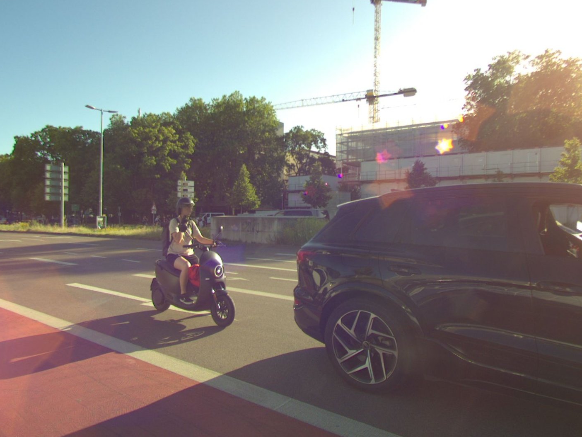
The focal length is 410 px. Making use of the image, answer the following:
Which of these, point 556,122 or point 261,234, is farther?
point 556,122

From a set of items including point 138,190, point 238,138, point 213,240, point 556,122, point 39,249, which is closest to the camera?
point 213,240

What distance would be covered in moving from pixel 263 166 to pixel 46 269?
69.3 meters

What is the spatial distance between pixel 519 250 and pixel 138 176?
228 feet

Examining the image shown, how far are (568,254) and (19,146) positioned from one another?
91.9 m

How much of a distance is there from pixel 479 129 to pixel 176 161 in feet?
149

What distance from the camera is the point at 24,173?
75.6 metres

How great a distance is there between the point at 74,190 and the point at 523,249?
257ft

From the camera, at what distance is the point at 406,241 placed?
328cm

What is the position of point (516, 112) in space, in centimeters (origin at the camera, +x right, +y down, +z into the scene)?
(2682, -1233, 5116)

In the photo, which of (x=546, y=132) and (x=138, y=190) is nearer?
(x=546, y=132)

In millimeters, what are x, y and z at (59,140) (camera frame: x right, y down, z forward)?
(-42484, -13790, 72456)

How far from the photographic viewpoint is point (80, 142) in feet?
238

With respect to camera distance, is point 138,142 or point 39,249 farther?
point 138,142

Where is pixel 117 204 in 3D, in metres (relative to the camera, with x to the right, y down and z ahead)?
(-28.29, -2.21, 65.11)

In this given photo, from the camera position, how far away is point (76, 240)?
23.0 metres

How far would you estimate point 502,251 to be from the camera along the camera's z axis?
2.93 meters

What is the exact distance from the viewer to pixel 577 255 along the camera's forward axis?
2.82 metres

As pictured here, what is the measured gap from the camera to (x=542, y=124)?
186 feet

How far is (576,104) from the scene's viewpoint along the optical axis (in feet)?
157

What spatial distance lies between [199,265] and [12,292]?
182 inches

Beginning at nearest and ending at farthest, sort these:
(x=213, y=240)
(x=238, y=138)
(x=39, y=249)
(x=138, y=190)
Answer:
(x=213, y=240)
(x=39, y=249)
(x=138, y=190)
(x=238, y=138)

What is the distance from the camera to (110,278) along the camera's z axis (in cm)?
933
